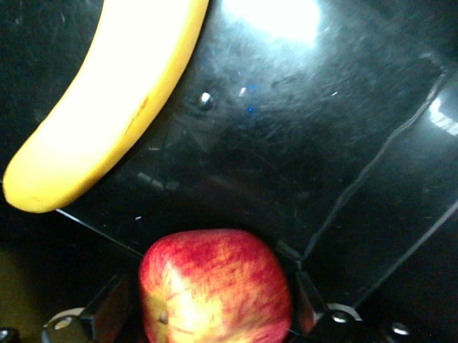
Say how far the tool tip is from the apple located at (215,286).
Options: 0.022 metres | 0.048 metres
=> 0.048 metres
